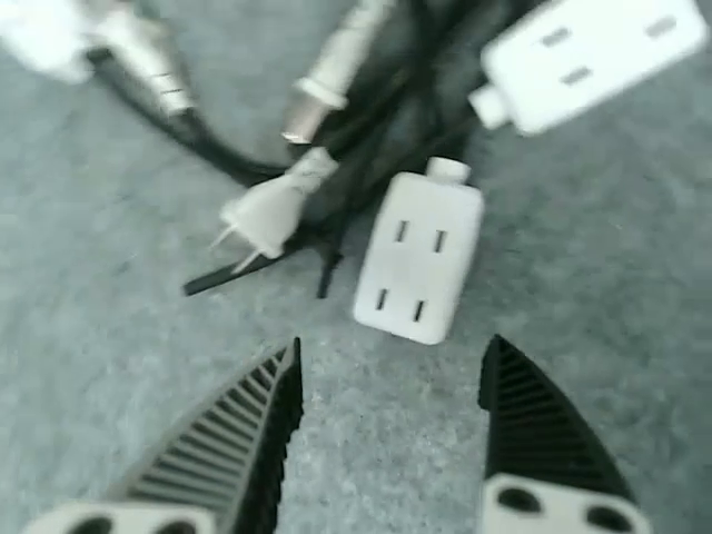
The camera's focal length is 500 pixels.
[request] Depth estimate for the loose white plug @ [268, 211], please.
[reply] Around 16.9 centimetres.
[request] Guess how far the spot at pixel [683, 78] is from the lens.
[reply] I'd say 14.5 centimetres.
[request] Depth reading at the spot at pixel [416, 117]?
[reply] I'd say 17.1 centimetres.
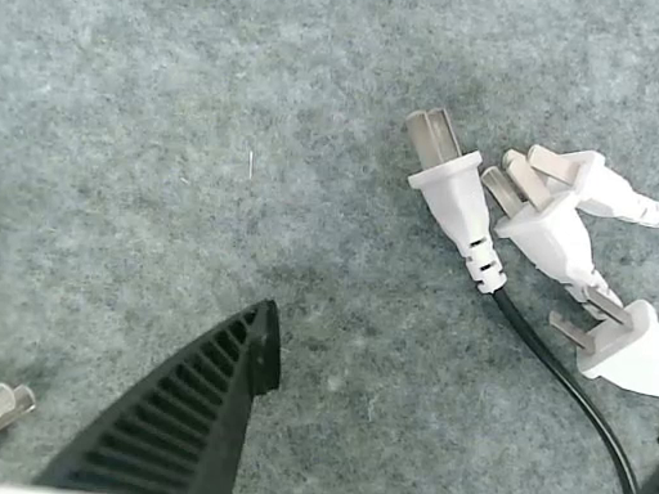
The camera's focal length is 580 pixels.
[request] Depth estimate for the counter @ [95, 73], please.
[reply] Around 16.6 centimetres.
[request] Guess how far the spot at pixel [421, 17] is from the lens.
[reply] I'd say 18.7 centimetres.
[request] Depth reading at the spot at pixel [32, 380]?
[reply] I'd say 14.6 centimetres.
